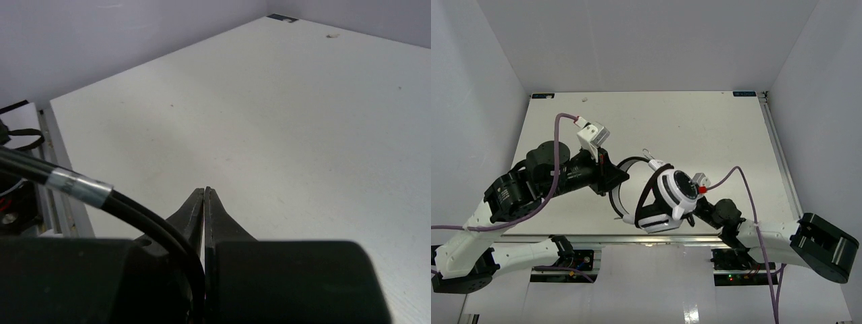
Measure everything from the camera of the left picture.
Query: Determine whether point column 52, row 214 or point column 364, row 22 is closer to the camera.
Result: point column 52, row 214
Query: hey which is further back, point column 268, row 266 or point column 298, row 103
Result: point column 298, row 103
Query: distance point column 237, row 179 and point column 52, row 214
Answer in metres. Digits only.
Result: 0.263
